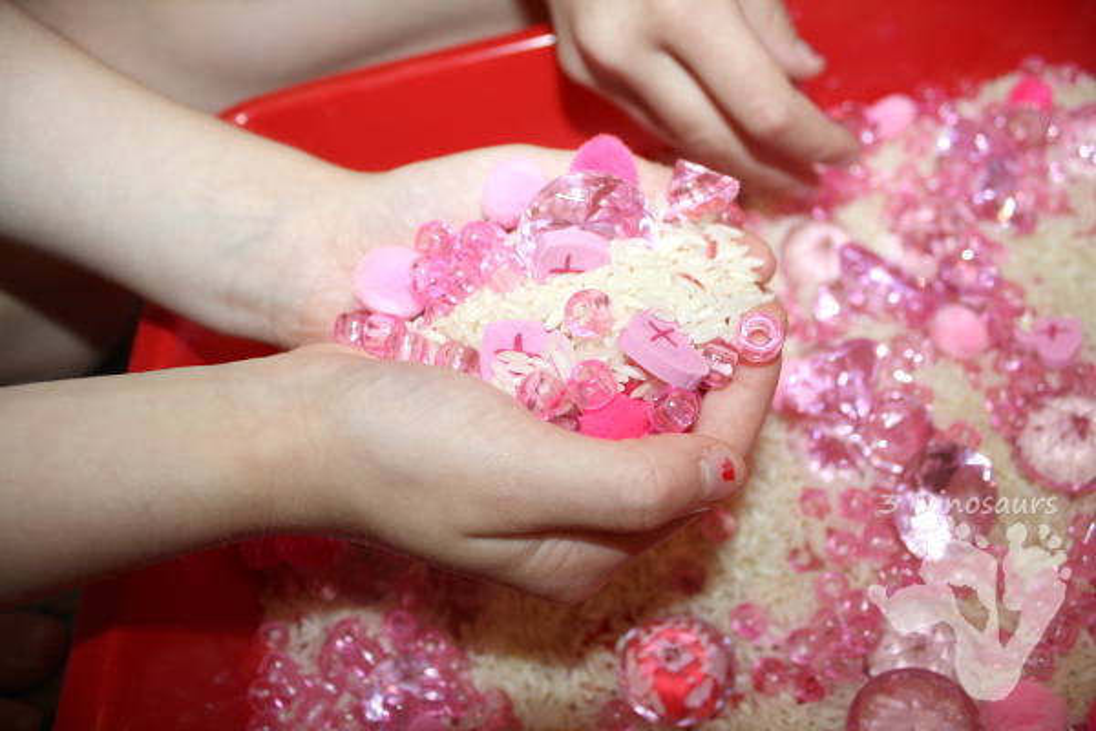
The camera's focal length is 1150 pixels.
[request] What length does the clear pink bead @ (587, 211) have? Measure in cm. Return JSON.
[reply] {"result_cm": 2.4}
